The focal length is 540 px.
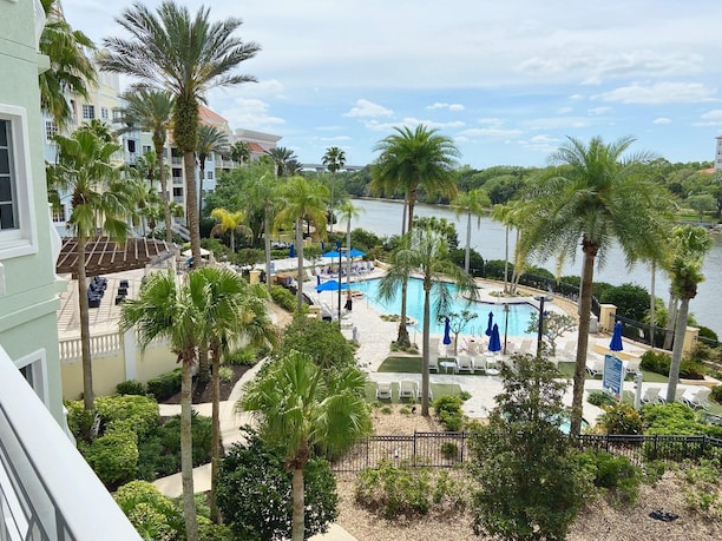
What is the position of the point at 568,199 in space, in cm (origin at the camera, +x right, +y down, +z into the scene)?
(535, -183, 1405)

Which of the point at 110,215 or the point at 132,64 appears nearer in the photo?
the point at 110,215

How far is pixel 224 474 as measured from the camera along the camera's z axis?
9763 mm

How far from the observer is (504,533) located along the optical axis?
901 cm

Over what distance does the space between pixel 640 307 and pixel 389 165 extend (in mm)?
15681

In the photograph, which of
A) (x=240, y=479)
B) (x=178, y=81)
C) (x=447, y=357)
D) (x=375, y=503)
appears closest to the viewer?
(x=240, y=479)

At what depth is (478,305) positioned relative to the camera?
112 feet

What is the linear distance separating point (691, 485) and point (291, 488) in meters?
9.75

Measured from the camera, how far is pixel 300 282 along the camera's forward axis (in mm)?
26661

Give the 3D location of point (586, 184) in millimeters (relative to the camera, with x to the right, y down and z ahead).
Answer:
(5862, -2235, 14093)

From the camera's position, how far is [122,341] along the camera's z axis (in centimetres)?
1588

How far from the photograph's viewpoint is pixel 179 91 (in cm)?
1766

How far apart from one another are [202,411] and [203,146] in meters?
37.8

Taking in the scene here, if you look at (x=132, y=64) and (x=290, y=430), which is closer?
(x=290, y=430)

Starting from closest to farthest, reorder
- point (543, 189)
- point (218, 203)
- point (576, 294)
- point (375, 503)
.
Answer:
1. point (375, 503)
2. point (543, 189)
3. point (576, 294)
4. point (218, 203)

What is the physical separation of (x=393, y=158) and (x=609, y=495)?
17977 millimetres

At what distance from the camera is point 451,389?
20206 mm

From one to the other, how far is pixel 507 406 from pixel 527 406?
36cm

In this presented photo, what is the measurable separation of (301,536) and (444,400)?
9.98 m

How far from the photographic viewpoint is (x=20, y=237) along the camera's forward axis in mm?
6935

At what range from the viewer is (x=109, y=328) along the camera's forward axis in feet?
57.6

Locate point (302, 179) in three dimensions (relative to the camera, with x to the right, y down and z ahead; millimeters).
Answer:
(-2878, -4478, 26763)

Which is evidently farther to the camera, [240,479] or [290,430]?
[240,479]
